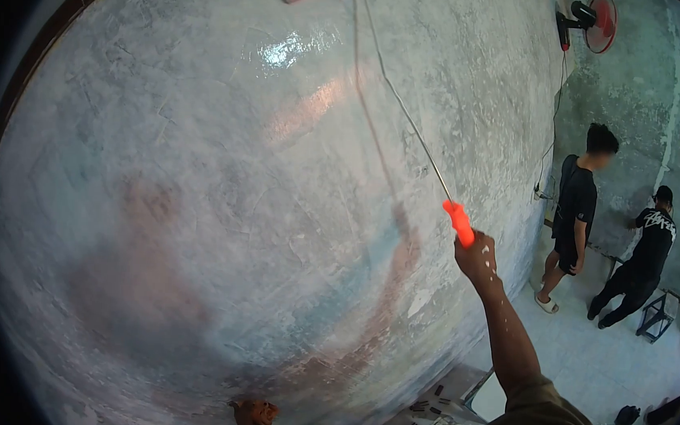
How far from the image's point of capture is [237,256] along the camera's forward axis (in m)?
0.393

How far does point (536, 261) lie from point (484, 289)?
6.453 ft

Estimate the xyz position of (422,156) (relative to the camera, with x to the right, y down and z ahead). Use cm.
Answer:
(17.9, -12.2, 51.1)

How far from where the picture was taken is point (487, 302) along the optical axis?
363mm

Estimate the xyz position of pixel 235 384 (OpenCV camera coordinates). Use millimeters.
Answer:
(-292, 460, 505)

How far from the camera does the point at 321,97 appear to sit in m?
0.354

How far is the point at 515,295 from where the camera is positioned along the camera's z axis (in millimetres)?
1694

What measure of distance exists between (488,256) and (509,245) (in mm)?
910

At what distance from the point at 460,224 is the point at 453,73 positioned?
347 mm

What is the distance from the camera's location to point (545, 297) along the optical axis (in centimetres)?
155.7

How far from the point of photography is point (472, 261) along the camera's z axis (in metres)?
0.406

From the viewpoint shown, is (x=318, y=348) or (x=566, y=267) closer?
(x=318, y=348)

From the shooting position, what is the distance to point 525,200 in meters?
0.968

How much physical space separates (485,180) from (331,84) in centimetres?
58.9

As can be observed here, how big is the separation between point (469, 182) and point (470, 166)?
4.8cm

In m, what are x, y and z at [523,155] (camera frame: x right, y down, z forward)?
(0.739, -0.229, 0.785)

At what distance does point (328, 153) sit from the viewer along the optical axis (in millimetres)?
401

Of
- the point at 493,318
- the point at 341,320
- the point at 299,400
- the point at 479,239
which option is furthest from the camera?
the point at 299,400

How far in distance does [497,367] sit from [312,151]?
50.1 centimetres

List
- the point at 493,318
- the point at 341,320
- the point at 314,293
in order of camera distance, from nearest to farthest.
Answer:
the point at 493,318 < the point at 314,293 < the point at 341,320

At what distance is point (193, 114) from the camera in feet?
0.903

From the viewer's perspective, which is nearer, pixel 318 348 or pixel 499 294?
pixel 499 294

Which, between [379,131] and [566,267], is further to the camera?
[566,267]
